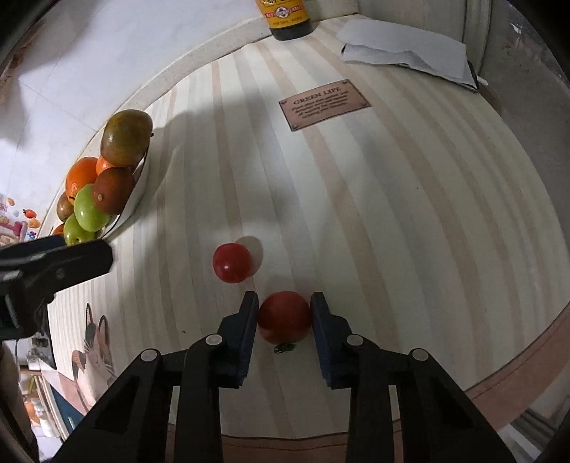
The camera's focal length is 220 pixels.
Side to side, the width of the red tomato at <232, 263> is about 0.025 meters.
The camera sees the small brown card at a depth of 0.166 meters.
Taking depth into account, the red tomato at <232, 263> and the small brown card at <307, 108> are 0.143 meters apart.
